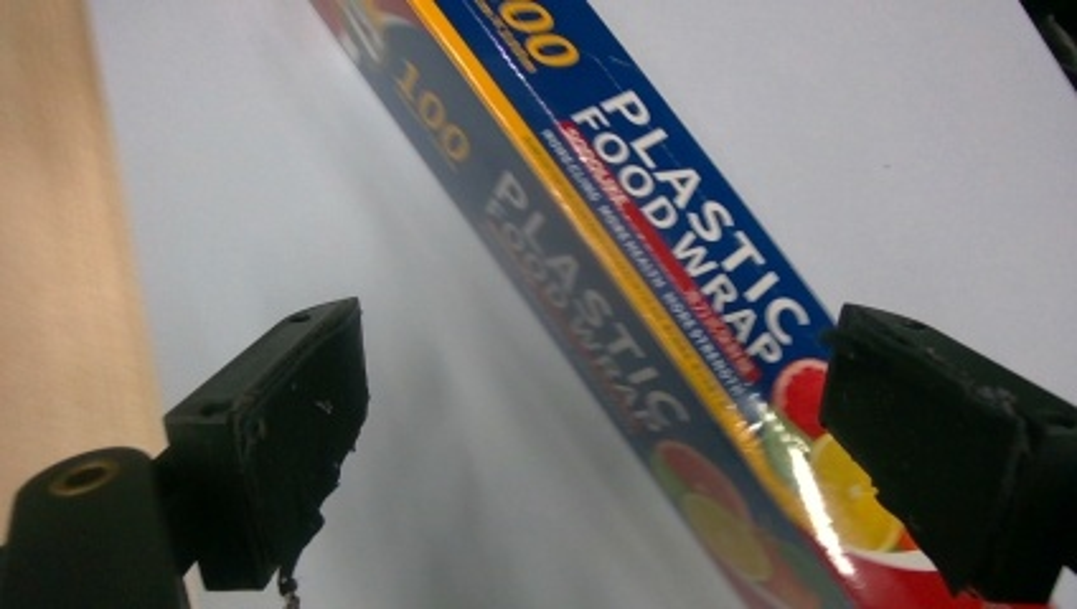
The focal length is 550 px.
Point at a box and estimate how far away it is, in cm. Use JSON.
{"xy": [679, 310], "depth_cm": 14.3}
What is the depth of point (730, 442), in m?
0.140
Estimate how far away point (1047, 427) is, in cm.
6.0
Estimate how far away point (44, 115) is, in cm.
17.9
